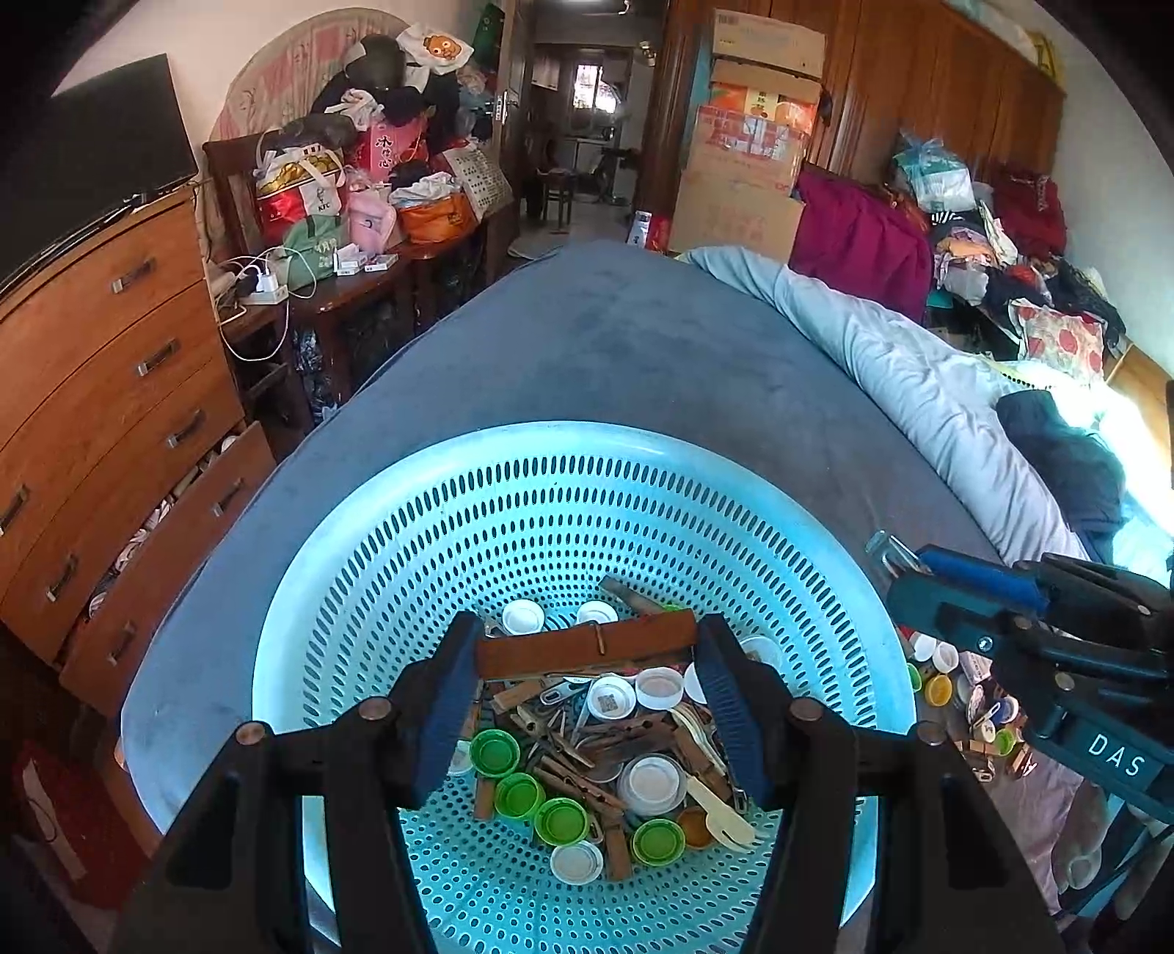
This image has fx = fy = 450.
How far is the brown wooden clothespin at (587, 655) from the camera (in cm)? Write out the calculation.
Actual size ≈ 1.3 cm
Endpoints: (583, 624), (590, 673)
Size in the image = √((590 − 583)² + (673 − 624)²) = 49 px
Distance from the camera = focal length × actual size / size in the image = 450 × 1.3 / 49 = 11.9 cm
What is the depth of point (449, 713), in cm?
8.3
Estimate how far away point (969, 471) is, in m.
0.507
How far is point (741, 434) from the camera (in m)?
0.536
